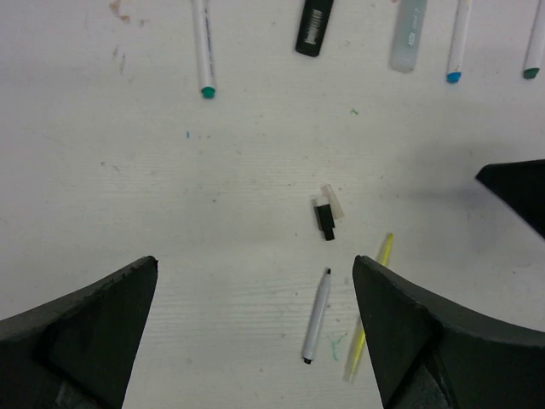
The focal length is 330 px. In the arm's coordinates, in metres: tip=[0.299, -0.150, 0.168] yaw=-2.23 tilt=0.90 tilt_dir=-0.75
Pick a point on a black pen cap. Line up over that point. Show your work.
Black pen cap: pixel (324, 223)
Going straight down, the gripper lands at: (246, 243)
Offset right in the picture ≈ 0.071 m
Offset up in the picture ≈ 0.018 m
Picture right, in the arm's axes = (cos(yaw), sin(yaw)) = (cos(-2.23), sin(-2.23)) = (-0.612, -0.790)
Picture up, in the arm's axes = (-sin(yaw), cos(yaw)) = (0.790, -0.612)
Move = offset right × picture right + offset up × picture up = 0.071 × (-0.612, -0.790) + 0.018 × (0.790, -0.612) = (-0.029, -0.067) m
Goal = tip + move = (0.299, -0.150) + (-0.029, -0.067) = (0.270, -0.217) m
Distance to move = √((-0.029)² + (-0.067)²) = 0.073 m
Lined up before the move (within 0.02 m)? 0.073 ≥ 0.02, so no
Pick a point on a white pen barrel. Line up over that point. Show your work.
White pen barrel: pixel (317, 317)
Going straight down, the gripper lands at: (246, 243)
Offset right in the picture ≈ 0.066 m
Offset up in the picture ≈ -0.069 m
Picture right, in the arm's axes = (cos(yaw), sin(yaw)) = (cos(-2.23), sin(-2.23)) = (-0.612, -0.790)
Picture up, in the arm's axes = (-sin(yaw), cos(yaw)) = (0.790, -0.612)
Move = offset right × picture right + offset up × picture up = 0.066 × (-0.612, -0.790) + (-0.069) × (0.790, -0.612) = (-0.095, -0.010) m
Goal = tip + move = (0.299, -0.150) + (-0.095, -0.010) = (0.204, -0.160) m
Distance to move = √((-0.095)² + (-0.010)²) = 0.096 m
Lined up before the move (within 0.02 m)? 0.096 ≥ 0.02, so no
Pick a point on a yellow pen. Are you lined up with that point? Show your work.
Yellow pen: pixel (358, 343)
Going straight down, the gripper lands at: (246, 243)
Offset right in the picture ≈ 0.108 m
Offset up in the picture ≈ -0.096 m
Picture right, in the arm's axes = (cos(yaw), sin(yaw)) = (cos(-2.23), sin(-2.23)) = (-0.612, -0.790)
Picture up, in the arm's axes = (-sin(yaw), cos(yaw)) = (0.790, -0.612)
Move = offset right × picture right + offset up × picture up = 0.108 × (-0.612, -0.790) + (-0.096) × (0.790, -0.612) = (-0.142, -0.027) m
Goal = tip + move = (0.299, -0.150) + (-0.142, -0.027) = (0.157, -0.177) m
Distance to move = √((-0.142)² + (-0.027)²) = 0.145 m
Lined up (within 0.02 m)? 0.145 ≥ 0.02, so no
